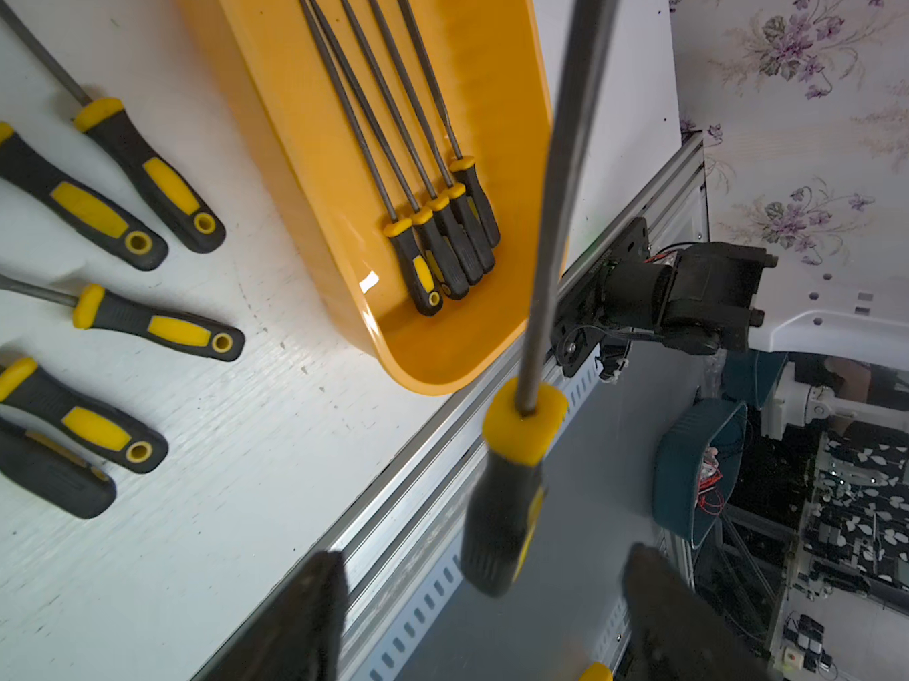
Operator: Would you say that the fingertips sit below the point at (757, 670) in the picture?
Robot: No.
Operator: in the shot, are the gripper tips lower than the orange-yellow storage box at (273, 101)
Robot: Yes.
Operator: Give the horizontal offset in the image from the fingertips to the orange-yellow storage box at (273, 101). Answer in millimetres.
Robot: 76 millimetres left.
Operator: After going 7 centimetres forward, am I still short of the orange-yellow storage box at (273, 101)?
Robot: Yes.
